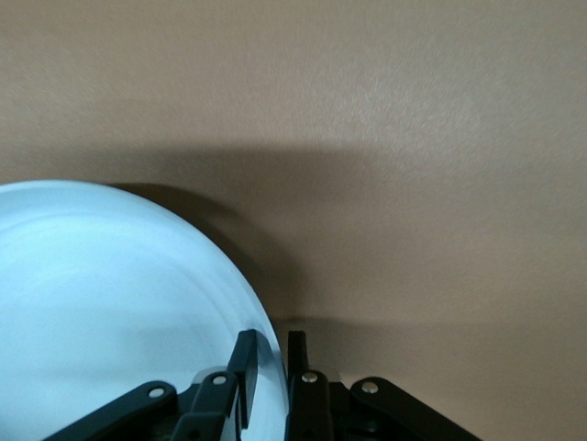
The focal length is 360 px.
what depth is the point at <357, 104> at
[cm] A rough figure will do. 14
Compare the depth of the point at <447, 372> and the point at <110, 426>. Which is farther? point at <447, 372>
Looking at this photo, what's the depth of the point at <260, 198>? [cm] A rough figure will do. 15
